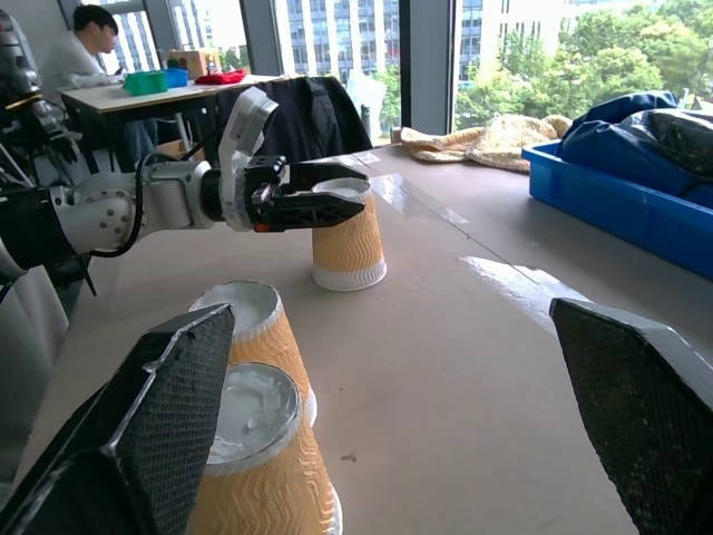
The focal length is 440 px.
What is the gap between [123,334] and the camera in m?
0.371

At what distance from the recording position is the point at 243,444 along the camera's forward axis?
6.55 inches

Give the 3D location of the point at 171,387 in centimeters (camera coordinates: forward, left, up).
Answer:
(7.1, 2.9, -1.9)

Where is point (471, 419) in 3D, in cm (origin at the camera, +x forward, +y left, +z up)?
(26.4, -7.4, -9.2)

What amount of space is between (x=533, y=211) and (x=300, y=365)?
36.8 cm

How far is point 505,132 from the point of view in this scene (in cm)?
68.3

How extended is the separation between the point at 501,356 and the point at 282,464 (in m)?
0.194

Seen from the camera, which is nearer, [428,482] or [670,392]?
[670,392]

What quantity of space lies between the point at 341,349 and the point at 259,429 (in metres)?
0.164

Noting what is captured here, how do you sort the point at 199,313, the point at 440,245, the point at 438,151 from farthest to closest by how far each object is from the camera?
the point at 438,151 → the point at 440,245 → the point at 199,313

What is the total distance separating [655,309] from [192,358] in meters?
0.369

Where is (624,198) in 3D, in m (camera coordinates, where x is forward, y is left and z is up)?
(0.404, -0.256, 0.064)

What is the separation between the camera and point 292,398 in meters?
0.180

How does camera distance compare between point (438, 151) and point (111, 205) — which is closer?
point (111, 205)

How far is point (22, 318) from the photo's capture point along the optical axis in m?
0.757

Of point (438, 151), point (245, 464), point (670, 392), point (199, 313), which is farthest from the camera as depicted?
point (438, 151)

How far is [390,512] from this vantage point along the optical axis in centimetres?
22.0

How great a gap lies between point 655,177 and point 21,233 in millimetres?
543

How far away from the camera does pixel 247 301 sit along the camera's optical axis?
0.835ft

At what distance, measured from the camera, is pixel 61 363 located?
1.128ft

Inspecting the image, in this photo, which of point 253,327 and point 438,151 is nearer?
point 253,327

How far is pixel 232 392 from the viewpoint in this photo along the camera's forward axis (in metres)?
0.191

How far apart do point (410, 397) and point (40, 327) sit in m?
0.809
